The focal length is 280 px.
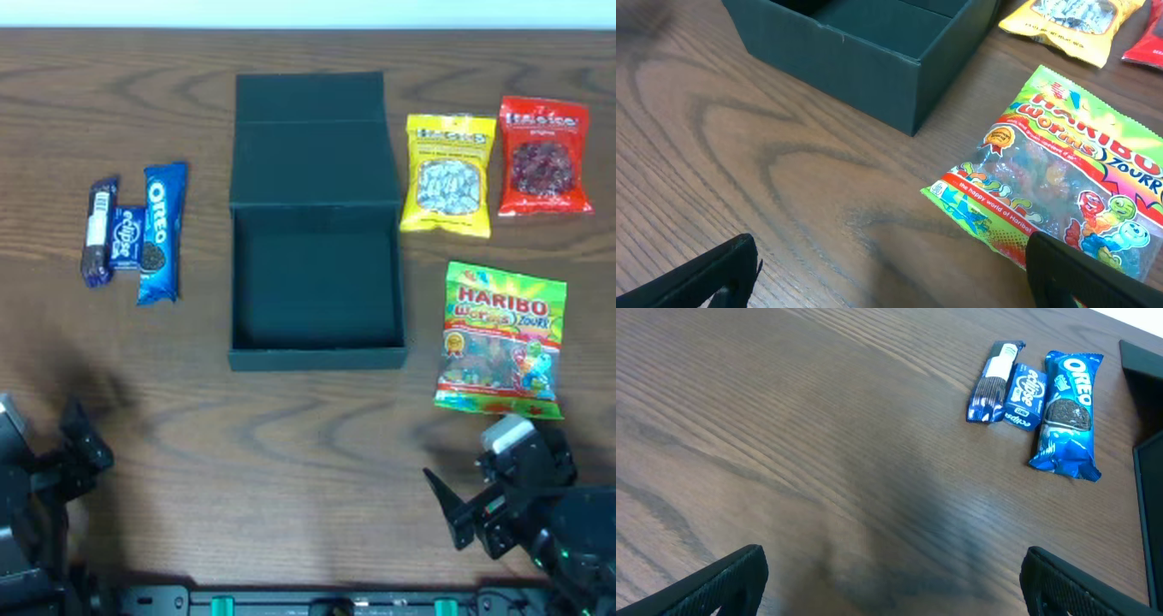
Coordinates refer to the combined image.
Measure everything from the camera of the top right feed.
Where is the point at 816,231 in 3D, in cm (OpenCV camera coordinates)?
(-5.0, 5.6, 19.8)

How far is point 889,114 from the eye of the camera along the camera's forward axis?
23.4 centimetres

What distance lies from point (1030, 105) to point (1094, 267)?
196mm

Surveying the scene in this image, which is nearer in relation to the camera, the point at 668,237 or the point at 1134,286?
the point at 1134,286

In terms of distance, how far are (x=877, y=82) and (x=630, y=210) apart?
0.208 meters

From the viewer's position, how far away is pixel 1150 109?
0.259 metres

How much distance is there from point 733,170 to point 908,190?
14.2 centimetres

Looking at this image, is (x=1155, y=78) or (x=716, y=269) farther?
(x=1155, y=78)

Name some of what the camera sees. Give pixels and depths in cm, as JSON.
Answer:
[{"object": "Haribo bag", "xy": [1061, 185], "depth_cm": 19.7}]

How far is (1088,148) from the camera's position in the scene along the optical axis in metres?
0.215

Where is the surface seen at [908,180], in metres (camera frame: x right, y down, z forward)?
(0.017, 0.022, 0.219)

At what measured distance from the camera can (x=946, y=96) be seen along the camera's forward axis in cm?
26.7

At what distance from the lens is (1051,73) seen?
26.7 centimetres

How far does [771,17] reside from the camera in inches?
8.62

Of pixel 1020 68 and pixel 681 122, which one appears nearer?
pixel 681 122

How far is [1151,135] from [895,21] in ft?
0.895

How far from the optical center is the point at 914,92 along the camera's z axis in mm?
196

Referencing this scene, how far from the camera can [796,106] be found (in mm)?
260
